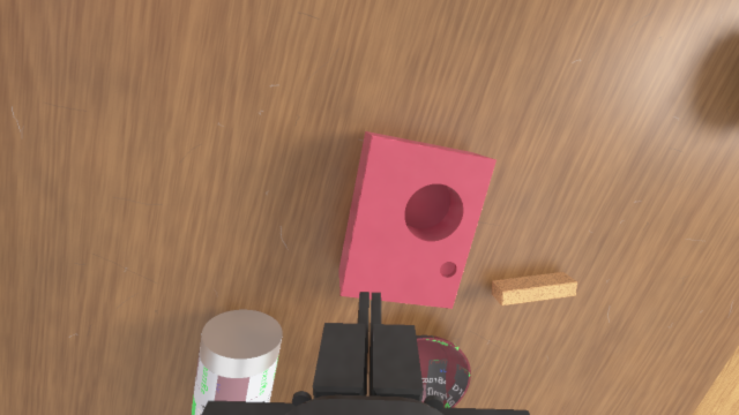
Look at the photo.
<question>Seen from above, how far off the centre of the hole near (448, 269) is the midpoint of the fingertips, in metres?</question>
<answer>0.07</answer>
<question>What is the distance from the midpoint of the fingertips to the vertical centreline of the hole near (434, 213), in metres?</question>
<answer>0.05</answer>
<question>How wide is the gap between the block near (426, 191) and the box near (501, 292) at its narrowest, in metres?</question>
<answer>0.05</answer>
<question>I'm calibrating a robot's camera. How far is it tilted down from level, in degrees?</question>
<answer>72</answer>
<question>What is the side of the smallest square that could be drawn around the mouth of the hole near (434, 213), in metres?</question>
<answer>0.04</answer>
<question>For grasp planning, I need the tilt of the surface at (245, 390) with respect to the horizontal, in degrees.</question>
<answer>22</answer>
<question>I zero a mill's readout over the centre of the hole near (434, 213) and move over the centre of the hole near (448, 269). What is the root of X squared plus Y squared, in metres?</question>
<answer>0.04</answer>
